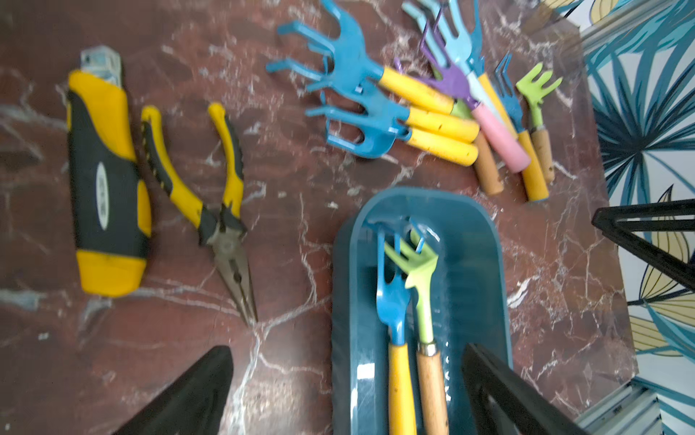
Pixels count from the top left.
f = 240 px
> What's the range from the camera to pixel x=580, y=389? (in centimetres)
I'd say 38 centimetres.
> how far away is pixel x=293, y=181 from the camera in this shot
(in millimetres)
It's 223 millimetres away.
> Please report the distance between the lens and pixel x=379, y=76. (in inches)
Maybe 10 inches.
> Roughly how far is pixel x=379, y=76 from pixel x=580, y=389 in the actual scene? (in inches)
Just about 21 inches.
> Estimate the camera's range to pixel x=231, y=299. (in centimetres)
I'd say 19 centimetres.
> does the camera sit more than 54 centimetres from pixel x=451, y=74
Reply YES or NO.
NO.
